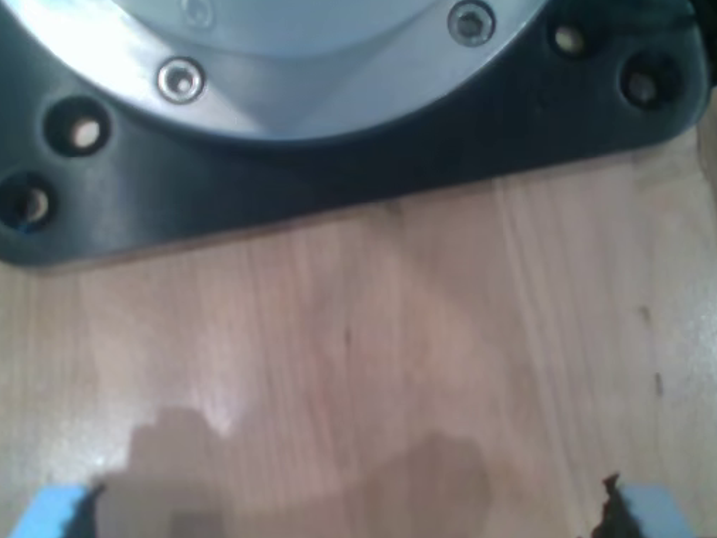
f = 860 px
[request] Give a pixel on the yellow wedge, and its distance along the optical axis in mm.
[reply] Not in frame
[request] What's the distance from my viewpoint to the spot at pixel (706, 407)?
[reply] Approx. 172 mm
